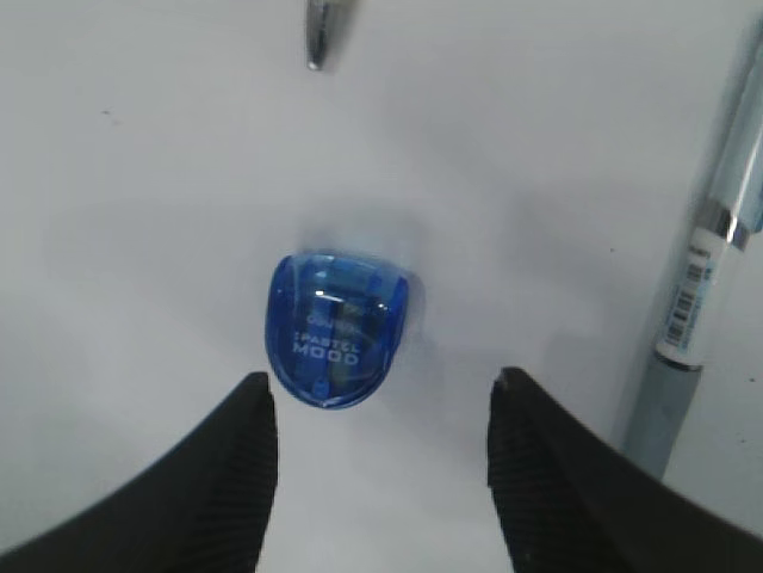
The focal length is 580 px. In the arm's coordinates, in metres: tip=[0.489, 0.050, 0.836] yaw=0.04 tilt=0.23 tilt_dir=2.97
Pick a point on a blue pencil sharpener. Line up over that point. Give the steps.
Blue pencil sharpener: pixel (336, 331)
Going straight down, the gripper lands at: (407, 309)
Gap right in the image ≈ -0.017 m
Gap up in the image ≈ -0.003 m
Image right, in the arm's axes = (cos(yaw), sin(yaw)) = (cos(0.04), sin(0.04)) = (0.999, 0.040)
Image up, in the arm's axes = (-sin(yaw), cos(yaw)) = (-0.040, 0.999)
Move = gap right × image right + gap up × image up = -0.017 × (0.999, 0.040) + (-0.003) × (-0.040, 0.999) = (-0.017, -0.004) m
New position = tip + move = (0.489, 0.050) + (-0.017, -0.004) = (0.472, 0.046) m
Distance to move = √((-0.017)² + (-0.004)²) = 0.017 m
Lined up before moving (within 0.02 m)? 0.017 < 0.02, so yes
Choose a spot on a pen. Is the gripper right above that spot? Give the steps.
Pen: pixel (712, 269)
Going straight down, the gripper lands at: (407, 309)
Gap right in the image ≈ 0.073 m
Gap up in the image ≈ 0.016 m
Image right, in the arm's axes = (cos(yaw), sin(yaw)) = (cos(0.04), sin(0.04)) = (0.999, 0.040)
Image up, in the arm's axes = (-sin(yaw), cos(yaw)) = (-0.040, 0.999)
Move = gap right × image right + gap up × image up = 0.073 × (0.999, 0.040) + 0.016 × (-0.040, 0.999) = (0.072, 0.019) m
New position = tip + move = (0.489, 0.050) + (0.072, 0.019) = (0.561, 0.069) m
Distance to move = √(0.072² + 0.019²) = 0.074 m
Lined up (within 0.02 m)? 0.074 ≥ 0.02, so no
